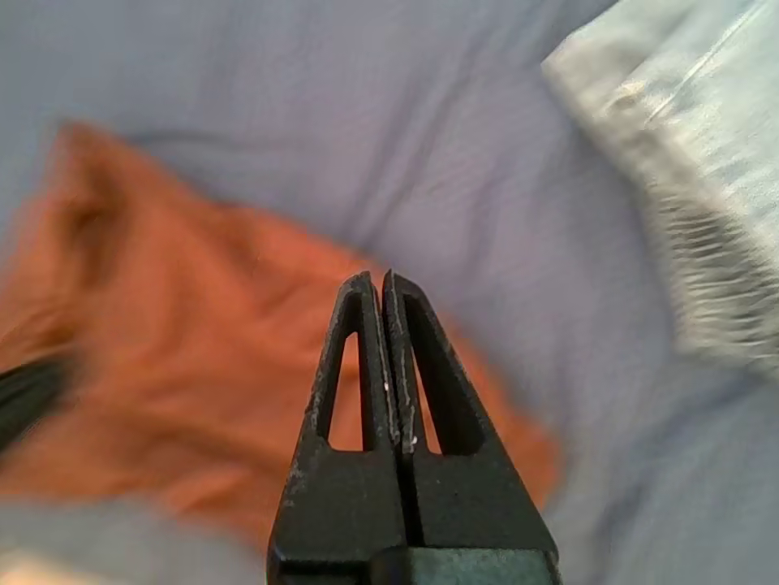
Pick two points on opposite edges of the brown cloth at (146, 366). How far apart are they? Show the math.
Physical span ≈ 23.3 cm
Endpoints: (83, 499), (225, 204)
Span in the image = √((225 − 83)² + (499 − 204)²) = 327 px
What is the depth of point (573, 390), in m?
0.317
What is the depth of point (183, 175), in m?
0.375
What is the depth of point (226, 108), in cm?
36.4
